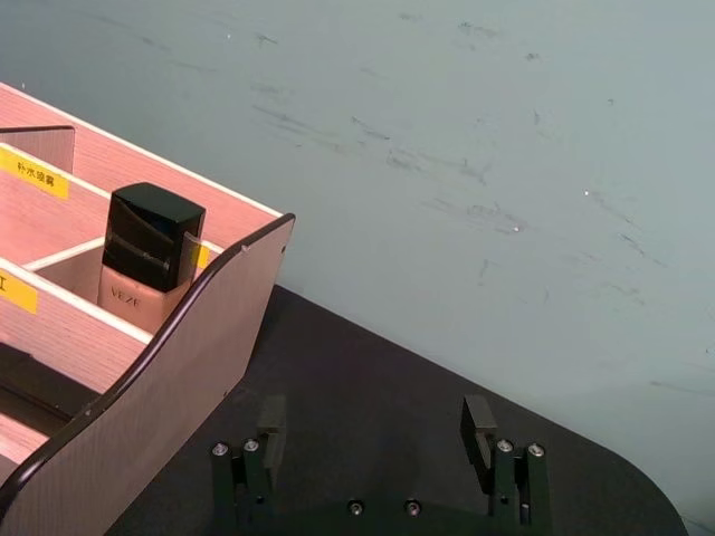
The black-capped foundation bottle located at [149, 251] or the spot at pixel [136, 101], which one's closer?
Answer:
The black-capped foundation bottle located at [149, 251]
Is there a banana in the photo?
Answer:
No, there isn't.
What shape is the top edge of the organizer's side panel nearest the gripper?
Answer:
It slopes down in a wavy S-like curve.
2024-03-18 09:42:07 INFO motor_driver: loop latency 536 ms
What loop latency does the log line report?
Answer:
536 ms
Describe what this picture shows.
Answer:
A robot gripper is over a dark surface beside a wood-grain organizer with yellow labels, which holds a bottle with a black cap and a pinkish-beige base, against a scuffed pale blue-green background.
